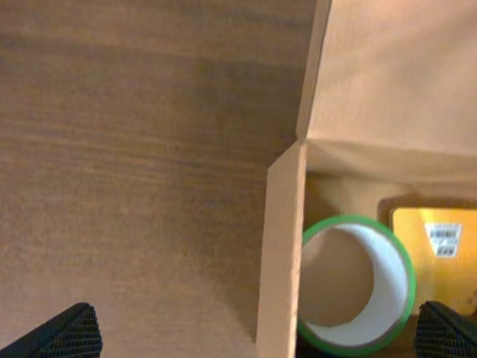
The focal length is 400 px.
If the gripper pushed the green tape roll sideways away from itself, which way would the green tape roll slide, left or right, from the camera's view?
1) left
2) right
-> 2
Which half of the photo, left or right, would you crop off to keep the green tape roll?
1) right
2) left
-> 2
